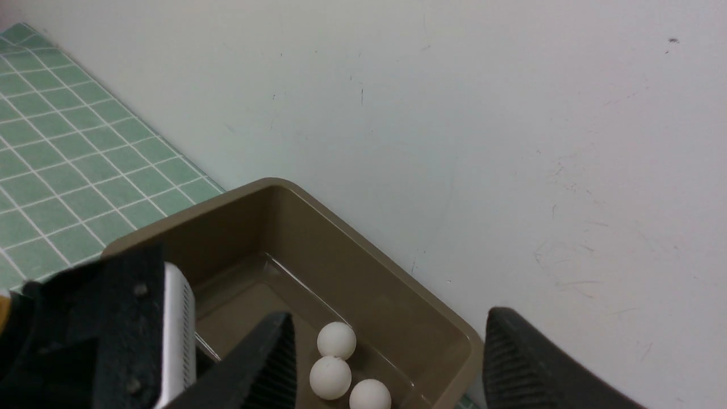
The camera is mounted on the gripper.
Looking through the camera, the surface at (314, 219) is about 57.7 cm away.
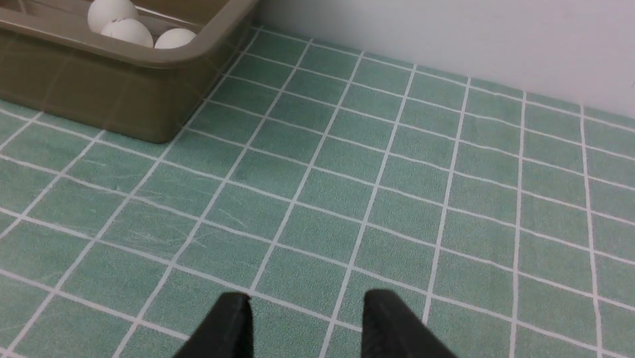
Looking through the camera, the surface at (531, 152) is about 48.1 cm away.
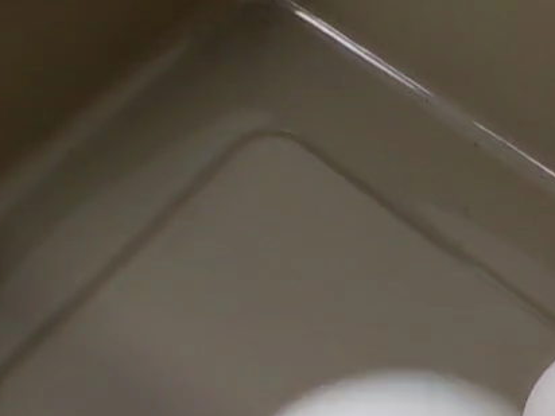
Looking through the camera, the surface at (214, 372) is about 26.6 cm away.
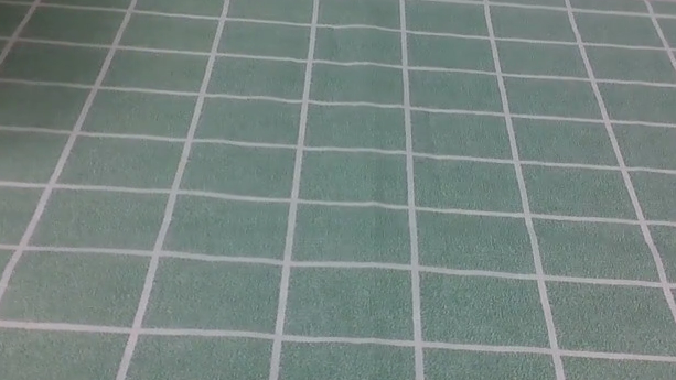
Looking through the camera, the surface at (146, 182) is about 41.3 cm away.
